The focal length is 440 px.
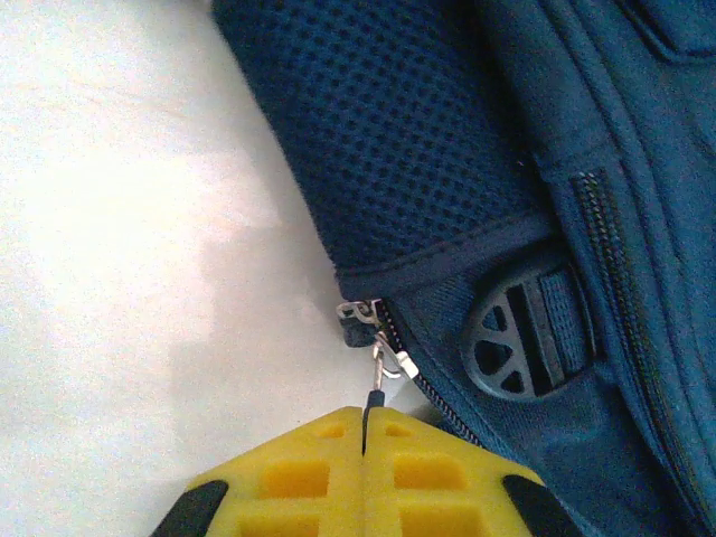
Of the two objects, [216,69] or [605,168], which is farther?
[216,69]

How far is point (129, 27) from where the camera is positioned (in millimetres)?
126

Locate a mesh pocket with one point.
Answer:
(392, 134)

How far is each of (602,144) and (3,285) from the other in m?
0.155

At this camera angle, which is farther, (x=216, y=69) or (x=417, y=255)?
(x=216, y=69)

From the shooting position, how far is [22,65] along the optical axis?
0.120 meters

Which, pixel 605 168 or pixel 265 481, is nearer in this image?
pixel 265 481

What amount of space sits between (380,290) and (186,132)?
0.253 feet

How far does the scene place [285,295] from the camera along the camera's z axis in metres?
0.136

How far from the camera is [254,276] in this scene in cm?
13.3

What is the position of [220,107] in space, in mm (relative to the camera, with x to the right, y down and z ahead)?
(-41, -47, 131)

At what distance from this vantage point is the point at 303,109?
0.095 meters

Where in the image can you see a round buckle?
(526, 336)

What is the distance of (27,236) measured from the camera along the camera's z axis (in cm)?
12.0

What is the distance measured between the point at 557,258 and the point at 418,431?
2.13 inches

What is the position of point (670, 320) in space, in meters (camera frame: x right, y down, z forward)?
(0.074, 0.013, 0.104)

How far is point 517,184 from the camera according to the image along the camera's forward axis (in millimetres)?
103

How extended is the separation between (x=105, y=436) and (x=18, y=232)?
62 millimetres

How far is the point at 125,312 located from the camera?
0.411ft
